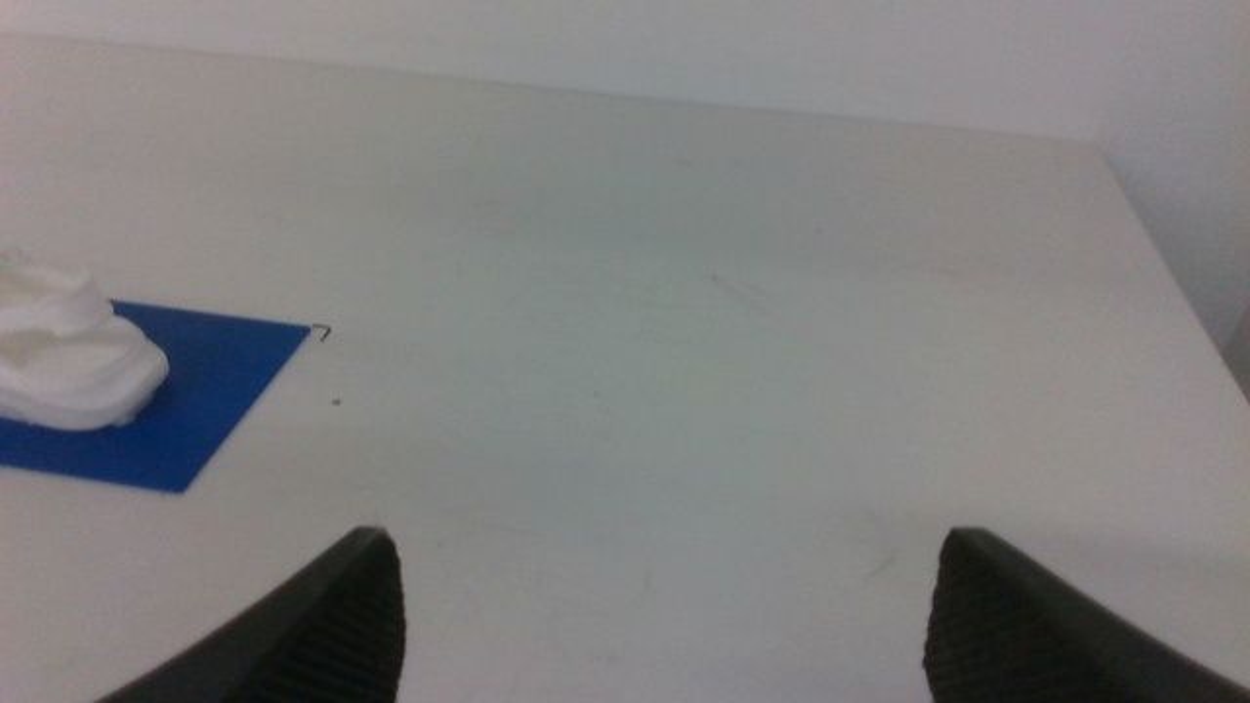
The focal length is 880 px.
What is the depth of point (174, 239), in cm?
45.9
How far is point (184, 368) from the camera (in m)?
0.369
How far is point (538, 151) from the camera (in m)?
0.561
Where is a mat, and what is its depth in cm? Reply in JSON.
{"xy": [196, 391], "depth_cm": 35.7}
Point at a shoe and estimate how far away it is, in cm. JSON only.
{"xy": [71, 360], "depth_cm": 32.1}
